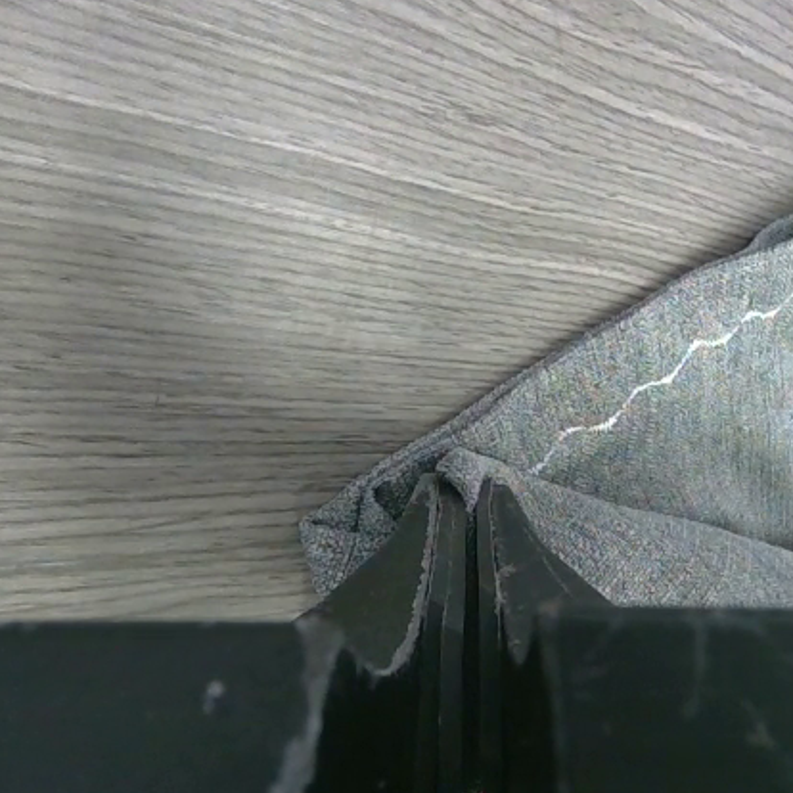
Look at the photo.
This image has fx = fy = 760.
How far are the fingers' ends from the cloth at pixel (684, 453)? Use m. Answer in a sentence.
Measured from the fingertips, the cloth at pixel (684, 453) is 0.084 m away.
